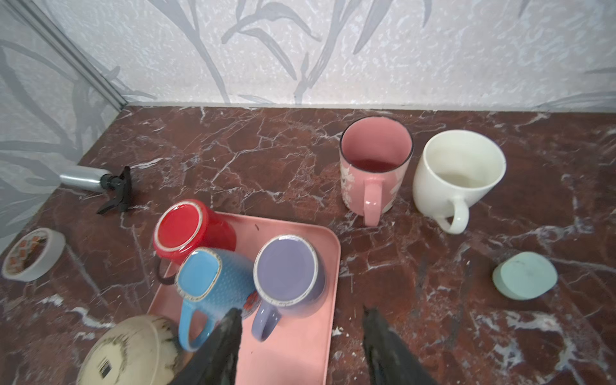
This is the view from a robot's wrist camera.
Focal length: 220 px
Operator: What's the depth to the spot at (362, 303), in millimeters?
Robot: About 289 mm
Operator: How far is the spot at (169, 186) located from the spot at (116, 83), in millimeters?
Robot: About 440 mm
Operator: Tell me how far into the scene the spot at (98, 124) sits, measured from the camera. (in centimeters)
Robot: About 66.2 cm
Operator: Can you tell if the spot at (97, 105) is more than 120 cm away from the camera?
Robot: No
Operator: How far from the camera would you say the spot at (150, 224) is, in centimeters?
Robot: About 42.1 cm
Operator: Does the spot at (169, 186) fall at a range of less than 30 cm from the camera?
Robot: No
